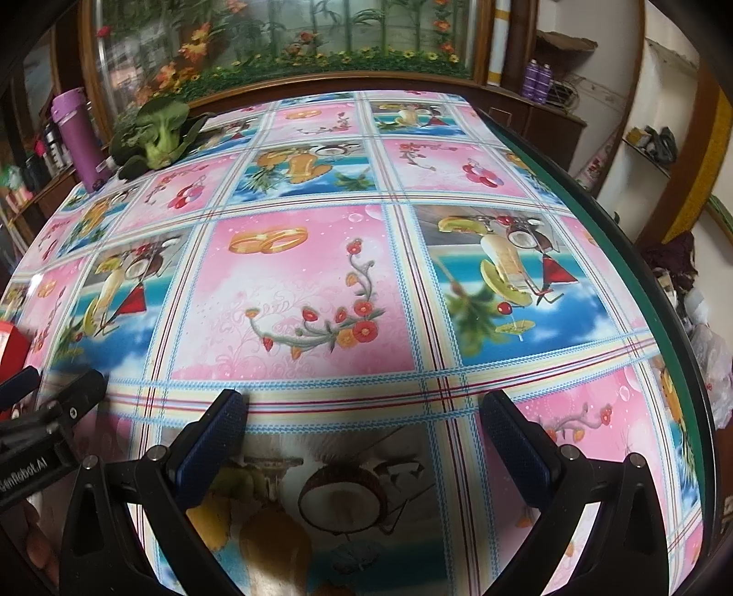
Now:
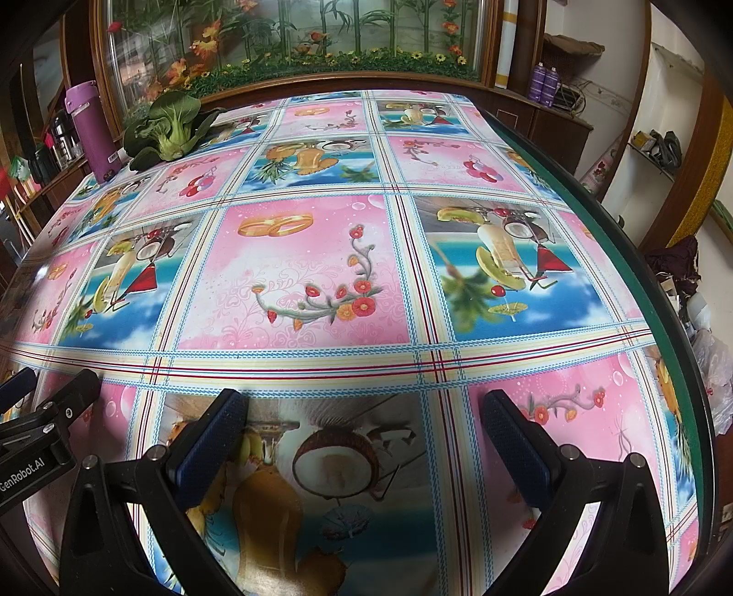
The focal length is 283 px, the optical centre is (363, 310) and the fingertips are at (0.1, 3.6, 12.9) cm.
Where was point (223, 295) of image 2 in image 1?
[215, 320]
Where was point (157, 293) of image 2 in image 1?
[147, 316]
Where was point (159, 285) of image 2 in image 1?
[149, 307]
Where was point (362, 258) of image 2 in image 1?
[361, 277]
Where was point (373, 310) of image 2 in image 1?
[375, 335]
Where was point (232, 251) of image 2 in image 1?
[224, 270]
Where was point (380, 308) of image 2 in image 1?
[382, 333]
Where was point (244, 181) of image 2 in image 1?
[235, 191]
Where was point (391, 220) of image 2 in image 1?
[391, 232]
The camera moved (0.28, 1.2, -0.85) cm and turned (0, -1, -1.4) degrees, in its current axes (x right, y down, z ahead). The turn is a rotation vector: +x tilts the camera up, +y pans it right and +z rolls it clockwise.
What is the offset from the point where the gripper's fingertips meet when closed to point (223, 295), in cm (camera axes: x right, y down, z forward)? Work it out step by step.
Match in image 1: (215, 320)
Lens distortion: too large to triangulate
Estimated depth ≈ 14.7 cm
Right of the camera ≈ -8.0 cm
Down from the camera ≈ -0.8 cm
From the fingertips = (right, down, depth) - fingertips = (-8.0, -0.8, 14.7) - (0.1, 3.6, 12.9) = (-8.1, -4.4, 1.8) cm
Between the fingers? no
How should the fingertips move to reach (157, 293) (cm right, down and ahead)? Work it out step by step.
Match in image 1: (147, 316)
Lens distortion: too large to triangulate
Estimated depth ≈ 14.9 cm
Right of the camera ≈ -13.5 cm
Down from the camera ≈ -1.1 cm
From the fingertips = (right, down, depth) - fingertips = (-13.5, -1.1, 14.9) - (0.1, 3.6, 12.9) = (-13.6, -4.7, 2.0) cm
Between the fingers? no
